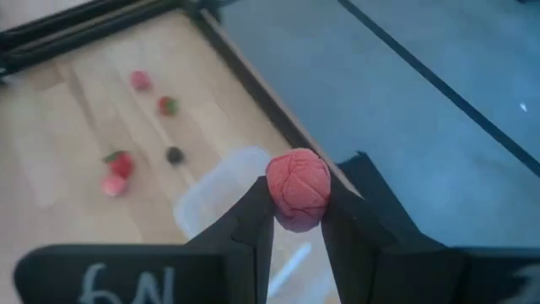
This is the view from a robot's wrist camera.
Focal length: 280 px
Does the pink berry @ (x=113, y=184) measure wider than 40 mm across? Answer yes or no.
no
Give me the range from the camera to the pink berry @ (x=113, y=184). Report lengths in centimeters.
36.2 cm
